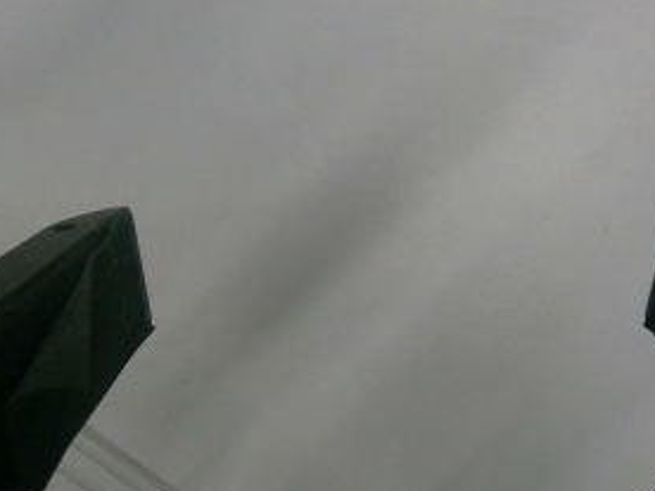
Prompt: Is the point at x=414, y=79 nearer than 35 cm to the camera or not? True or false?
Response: true

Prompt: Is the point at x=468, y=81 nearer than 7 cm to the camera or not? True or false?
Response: false

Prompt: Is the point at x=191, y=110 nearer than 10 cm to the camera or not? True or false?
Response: false

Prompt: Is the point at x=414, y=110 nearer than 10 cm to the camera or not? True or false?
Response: false

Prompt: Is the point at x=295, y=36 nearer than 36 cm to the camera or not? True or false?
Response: true

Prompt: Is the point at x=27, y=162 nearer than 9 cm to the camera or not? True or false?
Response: false

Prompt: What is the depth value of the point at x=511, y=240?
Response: 17.4 cm

